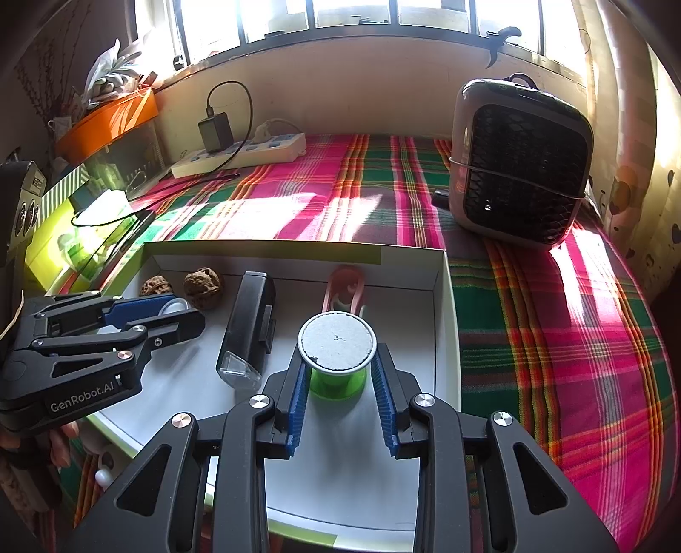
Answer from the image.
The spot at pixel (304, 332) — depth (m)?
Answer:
0.115
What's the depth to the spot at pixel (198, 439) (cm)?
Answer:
6.1
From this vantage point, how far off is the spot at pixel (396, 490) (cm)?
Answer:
9.0
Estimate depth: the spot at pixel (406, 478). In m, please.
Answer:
0.093
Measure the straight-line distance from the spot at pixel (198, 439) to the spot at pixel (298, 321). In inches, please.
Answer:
4.0
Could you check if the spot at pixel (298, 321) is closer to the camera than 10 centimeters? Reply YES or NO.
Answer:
NO
